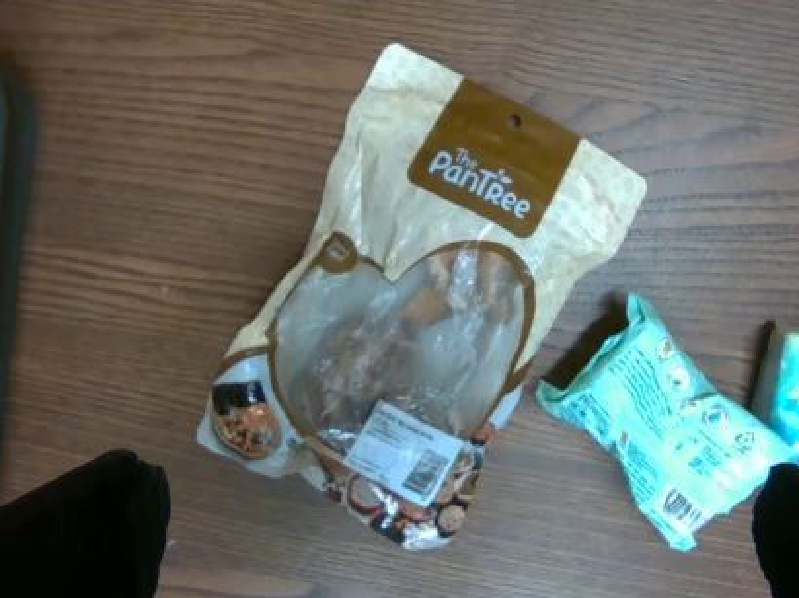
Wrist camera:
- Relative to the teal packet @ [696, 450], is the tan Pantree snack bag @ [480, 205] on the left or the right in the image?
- left
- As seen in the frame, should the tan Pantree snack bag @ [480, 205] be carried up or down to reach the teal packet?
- down
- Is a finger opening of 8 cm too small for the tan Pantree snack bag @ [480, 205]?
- yes
